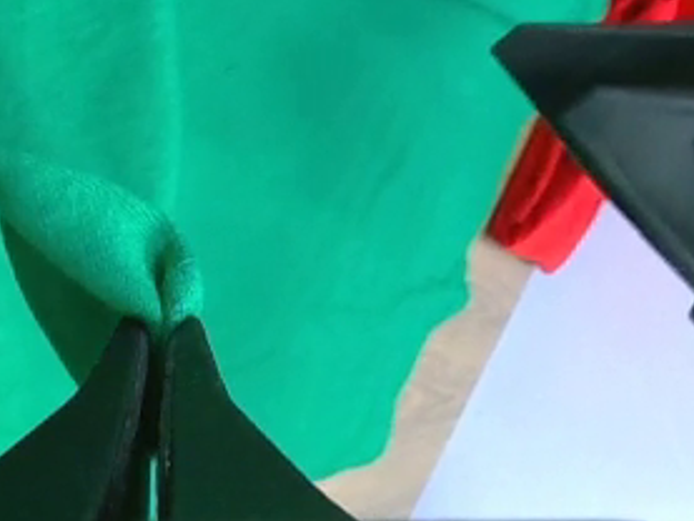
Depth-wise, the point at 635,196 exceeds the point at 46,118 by 9.0 cm.
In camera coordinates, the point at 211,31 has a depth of 27.6 cm.
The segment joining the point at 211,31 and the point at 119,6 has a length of 8.1 cm.
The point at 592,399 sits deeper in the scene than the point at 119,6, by 69.3 cm.
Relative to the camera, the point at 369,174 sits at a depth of 43.5 cm.
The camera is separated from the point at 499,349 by 91.3 cm.
